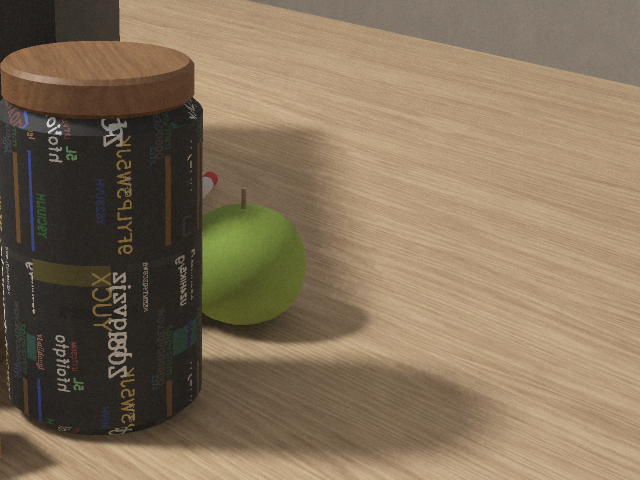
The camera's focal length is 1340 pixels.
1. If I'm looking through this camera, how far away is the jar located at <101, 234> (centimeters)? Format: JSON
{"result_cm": 50.6}
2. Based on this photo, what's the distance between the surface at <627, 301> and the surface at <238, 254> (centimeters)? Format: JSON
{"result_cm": 21.4}
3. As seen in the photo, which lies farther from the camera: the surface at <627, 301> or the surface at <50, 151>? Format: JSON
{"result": "surface at <627, 301>"}
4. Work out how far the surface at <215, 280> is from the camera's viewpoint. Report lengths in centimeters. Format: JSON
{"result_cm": 62.2}
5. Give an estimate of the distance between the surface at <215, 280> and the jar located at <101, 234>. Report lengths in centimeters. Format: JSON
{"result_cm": 12.2}
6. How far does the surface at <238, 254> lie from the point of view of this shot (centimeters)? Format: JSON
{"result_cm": 61.9}
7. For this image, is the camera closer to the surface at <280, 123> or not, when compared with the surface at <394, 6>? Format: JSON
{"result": true}
